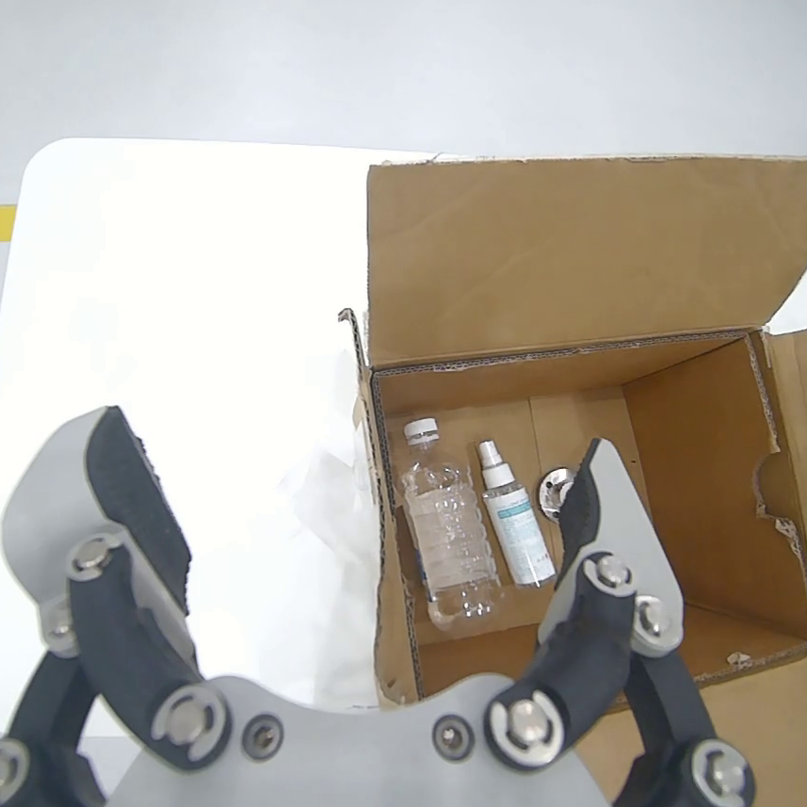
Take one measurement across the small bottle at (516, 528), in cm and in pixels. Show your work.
Real size ≈ 14.0 cm
Edges: (484, 441), (538, 585)
Apparent size = √((538 − 484)² + (585 − 441)²) = 154 px
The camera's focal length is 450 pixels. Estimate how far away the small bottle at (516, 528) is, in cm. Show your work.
Distance from the camera = focal length × real size ÷ apparent size = 450 × 14.0 ÷ 154 = 40.9 cm
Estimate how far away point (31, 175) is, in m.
0.457
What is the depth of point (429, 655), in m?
0.371
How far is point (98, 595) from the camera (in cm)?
7.4
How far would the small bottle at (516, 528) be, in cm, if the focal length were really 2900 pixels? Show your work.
Distance from the camera = focal length × real size ÷ apparent size = 2900 × 14.0 ÷ 154 = 263.6 cm
